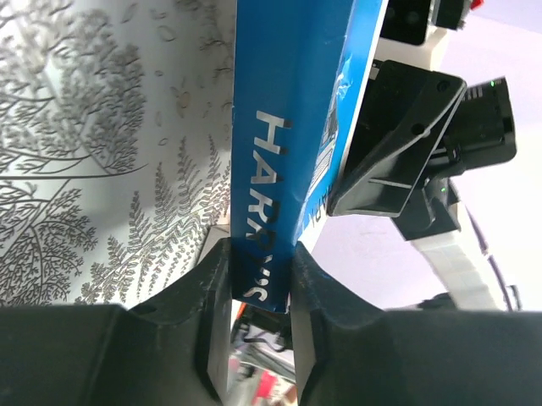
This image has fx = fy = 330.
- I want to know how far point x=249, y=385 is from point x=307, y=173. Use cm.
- about 116.5 centimeters
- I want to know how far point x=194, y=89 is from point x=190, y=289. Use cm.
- about 10.2 centimeters
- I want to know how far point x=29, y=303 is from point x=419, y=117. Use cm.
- about 22.3 centimeters
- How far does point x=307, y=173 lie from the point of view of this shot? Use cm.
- about 10.8 centimeters
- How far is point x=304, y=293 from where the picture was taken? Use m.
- about 0.087 meters
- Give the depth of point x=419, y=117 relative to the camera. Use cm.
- about 21.2 centimeters
